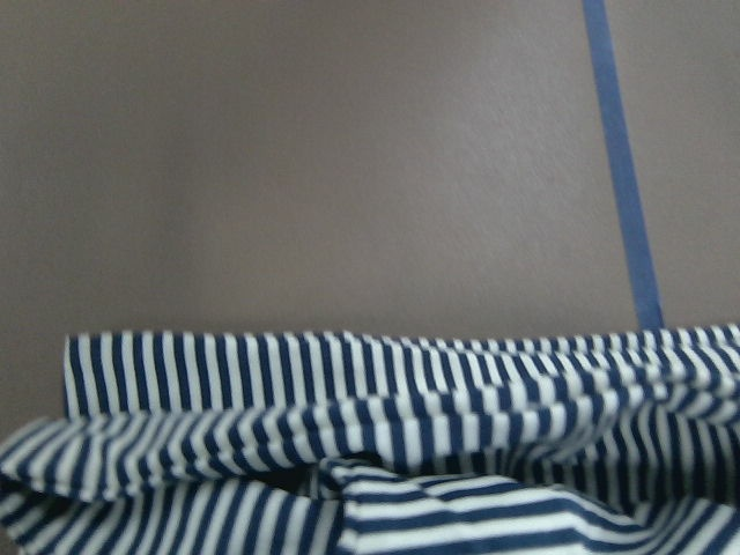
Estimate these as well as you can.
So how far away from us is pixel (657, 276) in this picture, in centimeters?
around 20.0 cm
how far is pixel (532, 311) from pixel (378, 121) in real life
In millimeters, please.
around 94 mm
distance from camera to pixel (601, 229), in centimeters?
around 20.5 cm
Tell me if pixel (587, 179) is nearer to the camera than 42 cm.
yes
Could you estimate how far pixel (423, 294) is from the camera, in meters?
around 0.192 m
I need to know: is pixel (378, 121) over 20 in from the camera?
no
